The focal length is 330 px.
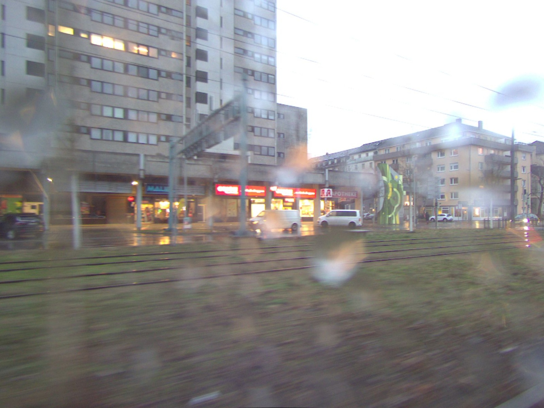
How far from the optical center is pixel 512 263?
27.7 ft

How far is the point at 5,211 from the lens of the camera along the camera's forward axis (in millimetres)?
32128

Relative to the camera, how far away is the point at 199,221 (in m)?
38.1

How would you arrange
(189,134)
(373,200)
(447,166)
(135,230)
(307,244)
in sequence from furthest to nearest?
(447,166), (373,200), (135,230), (189,134), (307,244)

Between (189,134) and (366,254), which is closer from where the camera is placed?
(366,254)

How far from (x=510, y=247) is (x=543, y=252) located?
1923mm

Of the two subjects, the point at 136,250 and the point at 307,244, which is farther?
the point at 307,244

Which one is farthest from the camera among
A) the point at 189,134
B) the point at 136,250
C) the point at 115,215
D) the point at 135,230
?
the point at 115,215

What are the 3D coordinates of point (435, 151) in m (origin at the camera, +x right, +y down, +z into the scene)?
(33.95, -10.50, 69.01)

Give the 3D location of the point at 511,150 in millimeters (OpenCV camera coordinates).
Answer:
(49959, -10626, 68683)

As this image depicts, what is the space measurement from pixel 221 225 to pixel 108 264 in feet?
79.5

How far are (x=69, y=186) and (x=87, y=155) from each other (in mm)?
3400

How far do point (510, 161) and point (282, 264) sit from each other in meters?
78.7

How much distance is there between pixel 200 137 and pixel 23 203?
938 inches

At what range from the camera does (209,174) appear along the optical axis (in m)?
29.5

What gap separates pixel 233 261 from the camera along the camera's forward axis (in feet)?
28.5

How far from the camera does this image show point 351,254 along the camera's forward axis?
10084 mm

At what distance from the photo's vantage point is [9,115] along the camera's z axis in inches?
1383

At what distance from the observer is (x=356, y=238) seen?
1630cm

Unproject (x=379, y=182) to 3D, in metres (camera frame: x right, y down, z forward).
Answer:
(15.25, -2.98, 46.89)

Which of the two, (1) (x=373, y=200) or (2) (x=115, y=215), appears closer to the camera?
(2) (x=115, y=215)

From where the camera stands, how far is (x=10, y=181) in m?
32.3

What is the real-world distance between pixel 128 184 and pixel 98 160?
11.8 feet
